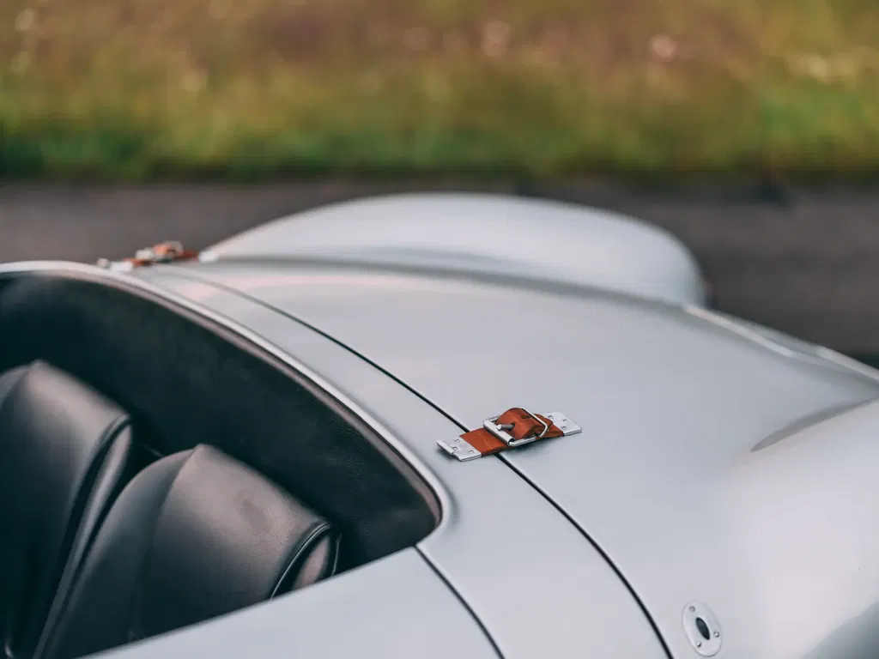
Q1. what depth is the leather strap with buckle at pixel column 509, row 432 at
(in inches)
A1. About 55.5 inches.

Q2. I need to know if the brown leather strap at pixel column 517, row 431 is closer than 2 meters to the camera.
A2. Yes.

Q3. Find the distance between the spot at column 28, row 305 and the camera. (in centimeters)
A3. About 189.4 centimeters.

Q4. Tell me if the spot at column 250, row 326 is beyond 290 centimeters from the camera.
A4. No.

